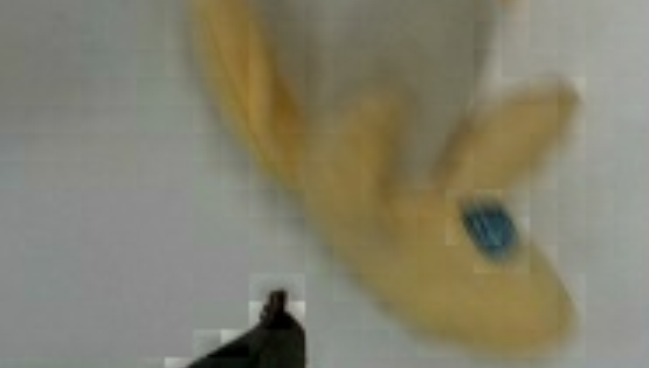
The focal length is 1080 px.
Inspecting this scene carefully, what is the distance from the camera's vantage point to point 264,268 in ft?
0.921

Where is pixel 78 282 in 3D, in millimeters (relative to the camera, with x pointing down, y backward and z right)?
(25, -279, -63)

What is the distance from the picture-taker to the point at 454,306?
0.909 ft

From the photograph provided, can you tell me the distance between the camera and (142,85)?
0.926ft

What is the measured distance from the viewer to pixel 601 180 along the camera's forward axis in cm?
28.0

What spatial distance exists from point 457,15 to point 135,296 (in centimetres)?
11.1

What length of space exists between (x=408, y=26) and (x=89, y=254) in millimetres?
102

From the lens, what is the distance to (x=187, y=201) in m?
0.281

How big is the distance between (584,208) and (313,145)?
72mm

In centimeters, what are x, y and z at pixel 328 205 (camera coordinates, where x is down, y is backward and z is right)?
(0.5, -27.9, 0.1)

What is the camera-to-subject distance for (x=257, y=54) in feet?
0.918

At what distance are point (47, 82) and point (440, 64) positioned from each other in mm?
102

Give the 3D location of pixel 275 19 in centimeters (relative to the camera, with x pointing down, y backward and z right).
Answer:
(-4.4, -28.5, -1.3)

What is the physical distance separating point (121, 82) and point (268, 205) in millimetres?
50

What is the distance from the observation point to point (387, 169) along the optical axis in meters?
0.279

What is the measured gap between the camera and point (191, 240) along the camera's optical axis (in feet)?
0.921

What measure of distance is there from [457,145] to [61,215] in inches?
4.10

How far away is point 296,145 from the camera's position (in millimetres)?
280
